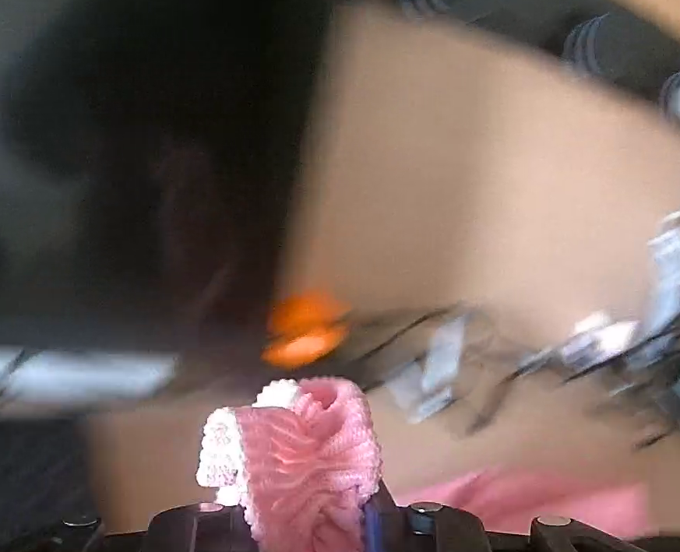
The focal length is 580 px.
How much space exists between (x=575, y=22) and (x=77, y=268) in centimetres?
40.5

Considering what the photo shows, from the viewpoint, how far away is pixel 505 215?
51.1 centimetres

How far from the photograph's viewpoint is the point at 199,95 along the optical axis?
0.27 metres

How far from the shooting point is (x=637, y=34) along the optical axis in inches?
17.23

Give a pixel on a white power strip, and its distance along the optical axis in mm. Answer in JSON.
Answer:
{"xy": [46, 372], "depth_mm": 371}

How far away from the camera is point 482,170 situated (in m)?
0.48

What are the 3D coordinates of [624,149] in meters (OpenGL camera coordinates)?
(0.271, 0.126, -0.510)

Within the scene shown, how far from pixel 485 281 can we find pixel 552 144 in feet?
0.47

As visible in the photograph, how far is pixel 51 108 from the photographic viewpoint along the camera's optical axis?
0.25m

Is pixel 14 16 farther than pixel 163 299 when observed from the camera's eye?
No

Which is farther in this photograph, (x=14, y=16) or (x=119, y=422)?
(x=119, y=422)

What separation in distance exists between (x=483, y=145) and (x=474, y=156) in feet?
0.04

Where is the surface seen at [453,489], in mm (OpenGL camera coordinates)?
(83, -151, -399)

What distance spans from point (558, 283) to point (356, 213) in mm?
234

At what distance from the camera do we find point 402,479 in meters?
0.41

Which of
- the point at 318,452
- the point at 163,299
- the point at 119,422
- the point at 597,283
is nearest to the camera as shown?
the point at 318,452

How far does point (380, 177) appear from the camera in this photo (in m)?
0.46

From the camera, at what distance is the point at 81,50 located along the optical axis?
0.797 ft
